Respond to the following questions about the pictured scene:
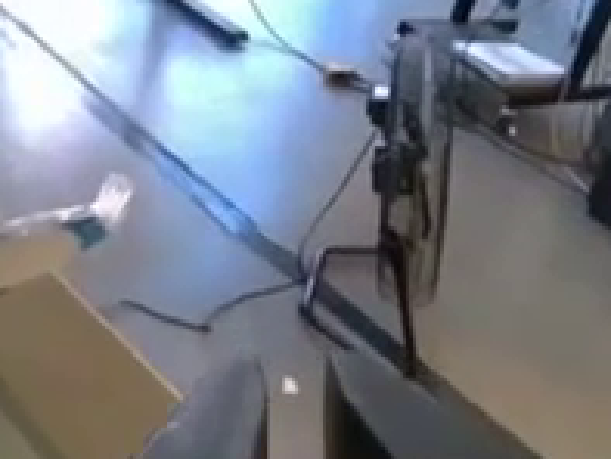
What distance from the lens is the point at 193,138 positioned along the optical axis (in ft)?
8.424

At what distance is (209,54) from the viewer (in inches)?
121.06

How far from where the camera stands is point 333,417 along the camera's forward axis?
0.096 meters

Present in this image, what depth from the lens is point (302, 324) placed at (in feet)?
6.609

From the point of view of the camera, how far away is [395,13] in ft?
12.630

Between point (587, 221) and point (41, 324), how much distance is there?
260.0 cm

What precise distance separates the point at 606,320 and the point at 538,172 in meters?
0.743

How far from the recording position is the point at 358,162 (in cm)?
269.0

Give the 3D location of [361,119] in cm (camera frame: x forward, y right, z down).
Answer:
(293.8, 15.5, -32.0)

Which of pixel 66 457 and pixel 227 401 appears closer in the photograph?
pixel 227 401

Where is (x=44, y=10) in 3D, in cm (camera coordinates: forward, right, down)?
(301.3, -80.3, -67.3)

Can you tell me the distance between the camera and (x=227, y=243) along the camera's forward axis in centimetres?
219.9

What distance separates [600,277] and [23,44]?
166.4 cm

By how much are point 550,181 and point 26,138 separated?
1.520 m

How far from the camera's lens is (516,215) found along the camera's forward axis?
272.8 cm

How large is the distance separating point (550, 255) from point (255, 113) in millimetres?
870

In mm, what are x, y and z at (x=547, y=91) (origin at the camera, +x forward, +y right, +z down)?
(3258, 757, -439)

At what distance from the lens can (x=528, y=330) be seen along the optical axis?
2254 millimetres

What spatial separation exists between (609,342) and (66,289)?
209.7cm
